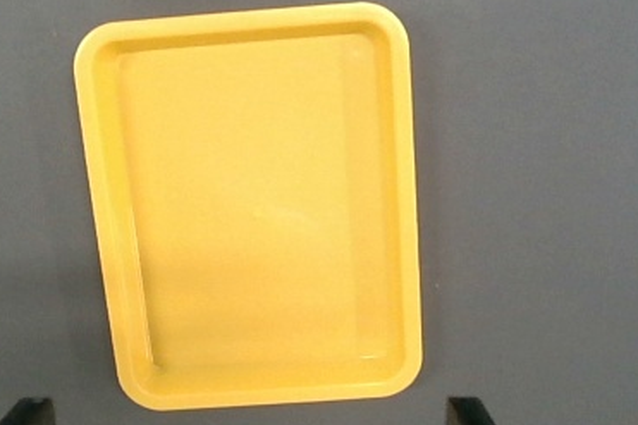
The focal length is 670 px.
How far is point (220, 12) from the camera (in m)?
0.544
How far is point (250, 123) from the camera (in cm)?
55.9
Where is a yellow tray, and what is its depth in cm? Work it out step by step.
Position in the image: (251, 203)
Endpoints: (238, 13), (268, 404)
Size in pixels = sqrt((268 - 238)**2 + (404 - 13)**2) = 392 px
Physical size ~ 33.3 cm
Distance = focal length * physical size / size in pixels = 670 * 33.3 / 392 = 56.9 cm
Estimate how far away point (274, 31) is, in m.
0.533
